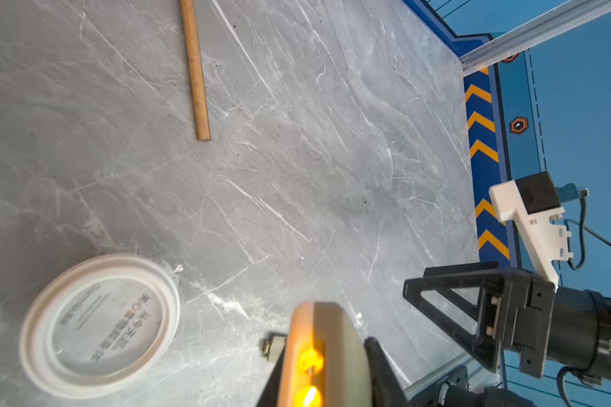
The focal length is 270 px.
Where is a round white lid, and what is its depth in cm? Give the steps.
Pixel: (100, 323)
Edge pixels: (55, 279), (143, 373)
Apparent span = √((143 - 55)² + (373 - 279)²) = 129 px
Physical span ≈ 6.8 cm
Distance = focal length × physical span / apparent span = 270 × 6.8 / 129 = 14.2 cm
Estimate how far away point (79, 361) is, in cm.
14.8
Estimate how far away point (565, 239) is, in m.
0.23
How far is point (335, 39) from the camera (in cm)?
42.6
